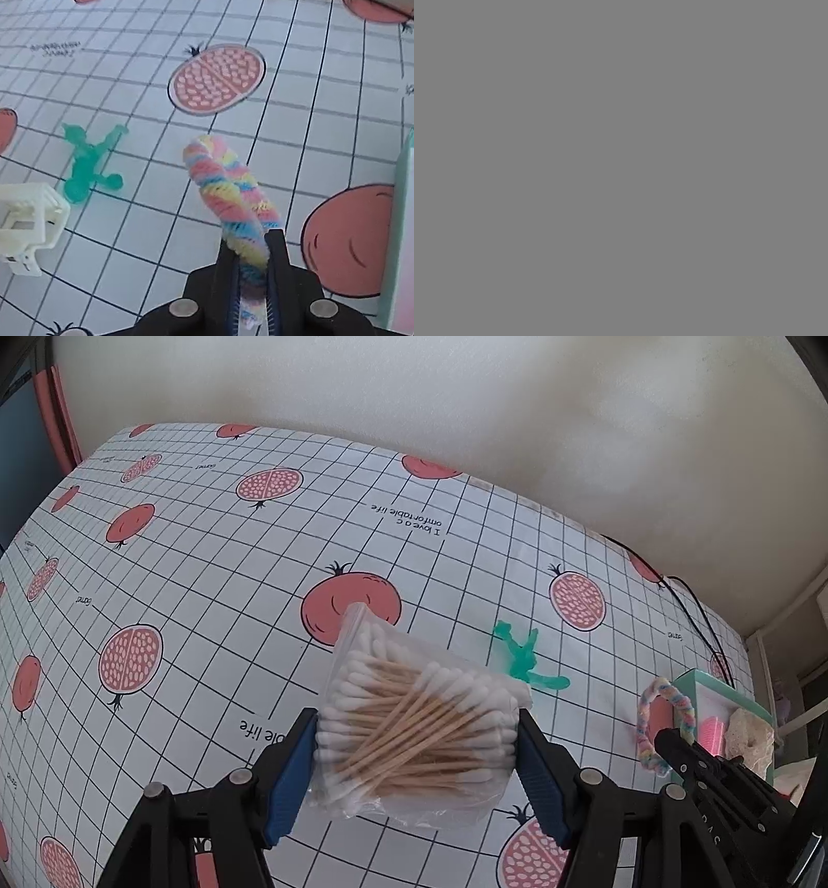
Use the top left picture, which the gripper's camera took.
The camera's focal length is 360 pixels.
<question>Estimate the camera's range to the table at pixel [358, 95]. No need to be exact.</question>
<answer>around 20 centimeters</answer>
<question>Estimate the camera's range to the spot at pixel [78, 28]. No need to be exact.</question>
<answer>around 29 centimeters</answer>
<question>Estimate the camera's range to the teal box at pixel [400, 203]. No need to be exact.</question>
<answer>around 14 centimeters</answer>
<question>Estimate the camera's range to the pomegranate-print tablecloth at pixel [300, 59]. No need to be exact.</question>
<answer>around 22 centimeters</answer>
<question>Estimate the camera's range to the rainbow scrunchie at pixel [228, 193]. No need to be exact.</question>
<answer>around 11 centimeters</answer>
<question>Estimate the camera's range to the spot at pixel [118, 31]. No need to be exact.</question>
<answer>around 27 centimeters</answer>
